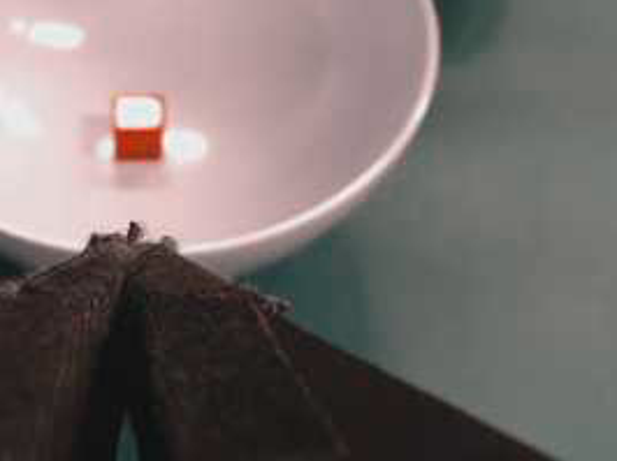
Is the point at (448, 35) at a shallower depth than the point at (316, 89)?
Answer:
no
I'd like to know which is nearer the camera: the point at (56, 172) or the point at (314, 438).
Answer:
point at (314, 438)
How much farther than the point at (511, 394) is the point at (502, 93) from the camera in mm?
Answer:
51
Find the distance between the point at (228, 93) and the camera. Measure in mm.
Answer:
305
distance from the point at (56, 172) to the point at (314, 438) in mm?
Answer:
212
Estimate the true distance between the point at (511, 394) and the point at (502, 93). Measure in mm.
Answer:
80
